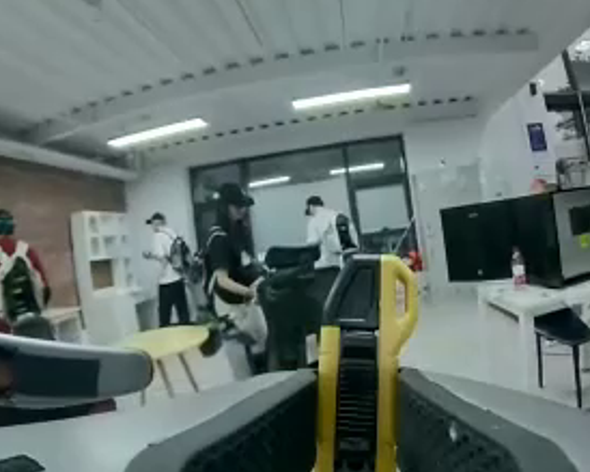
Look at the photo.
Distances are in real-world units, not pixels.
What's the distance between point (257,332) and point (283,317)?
0.350 meters.
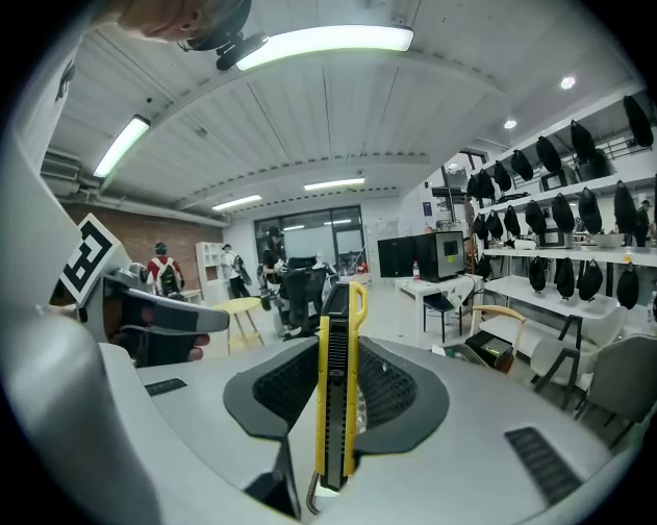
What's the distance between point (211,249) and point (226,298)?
1.466 meters.
